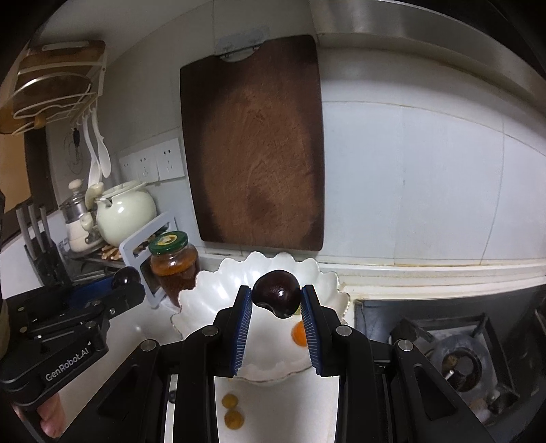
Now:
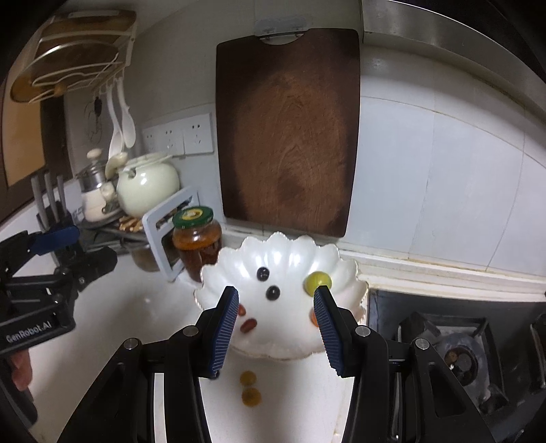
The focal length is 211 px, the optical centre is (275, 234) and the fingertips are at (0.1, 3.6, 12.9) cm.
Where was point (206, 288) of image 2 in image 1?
[184, 312]
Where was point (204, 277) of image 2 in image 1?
[182, 301]
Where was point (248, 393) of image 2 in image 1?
[230, 417]
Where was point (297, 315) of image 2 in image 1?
[280, 334]
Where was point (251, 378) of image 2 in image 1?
[233, 400]
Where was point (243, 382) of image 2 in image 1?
[225, 404]
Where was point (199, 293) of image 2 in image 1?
[177, 318]
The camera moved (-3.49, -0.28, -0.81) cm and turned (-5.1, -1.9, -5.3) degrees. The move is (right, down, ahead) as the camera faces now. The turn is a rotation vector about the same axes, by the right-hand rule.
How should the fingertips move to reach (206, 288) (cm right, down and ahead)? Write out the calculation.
Same point in image 1: (184, 312)
Lens distortion: too large to triangulate
Depth ≈ 33.9 cm
Right of the camera ≈ -11.9 cm
Down from the camera ≈ 9.3 cm
Offset = (right, down, depth) − fingertips = (-11.9, 9.3, 33.9) − (0.1, 3.6, 12.9) = (-12.0, 5.7, 21.0) cm
Between the fingers? no
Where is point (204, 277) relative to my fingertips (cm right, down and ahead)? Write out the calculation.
Same point in image 1: (182, 301)
Lens distortion: too large to triangulate
Depth ≈ 35.2 cm
Right of the camera ≈ -12.5 cm
Down from the camera ≈ 7.6 cm
Offset = (right, down, depth) − fingertips = (-12.5, 7.6, 35.2) − (0.1, 3.6, 12.9) = (-12.6, 4.0, 22.3) cm
Between the fingers? no
